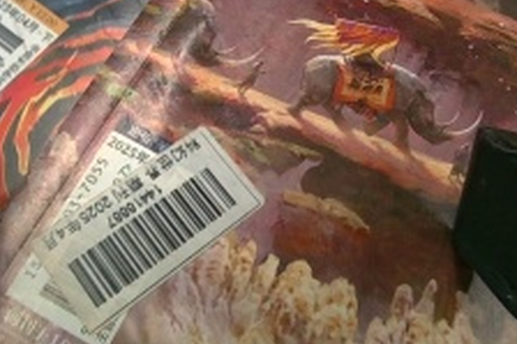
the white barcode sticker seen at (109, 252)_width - 1.8 centimeters.
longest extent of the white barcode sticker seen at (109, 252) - 3.7 centimeters.
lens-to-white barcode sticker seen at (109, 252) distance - 8.6 centimeters.
